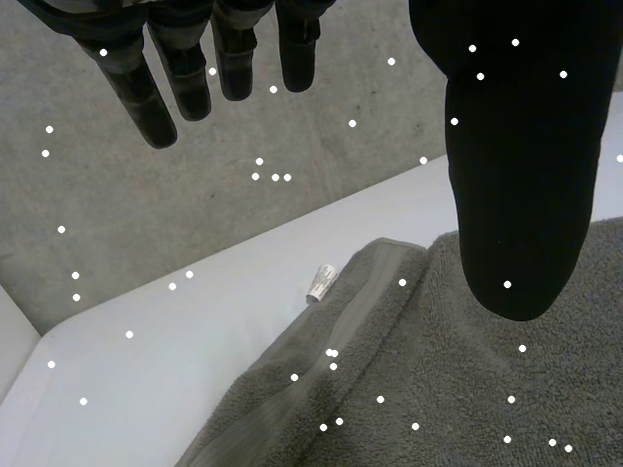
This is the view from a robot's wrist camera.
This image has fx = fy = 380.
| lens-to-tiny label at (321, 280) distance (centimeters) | 44.4 |
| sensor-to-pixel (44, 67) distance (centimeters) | 54.1 |
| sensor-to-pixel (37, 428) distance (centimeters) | 41.7 |
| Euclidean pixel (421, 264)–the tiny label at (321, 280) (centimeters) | 11.5 |
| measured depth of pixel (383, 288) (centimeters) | 38.1 |
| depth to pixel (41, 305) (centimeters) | 63.6 |
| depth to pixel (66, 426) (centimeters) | 40.5 |
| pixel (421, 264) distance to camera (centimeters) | 39.3 |
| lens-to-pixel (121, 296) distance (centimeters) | 66.8 |
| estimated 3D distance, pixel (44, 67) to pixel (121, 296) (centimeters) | 37.2 |
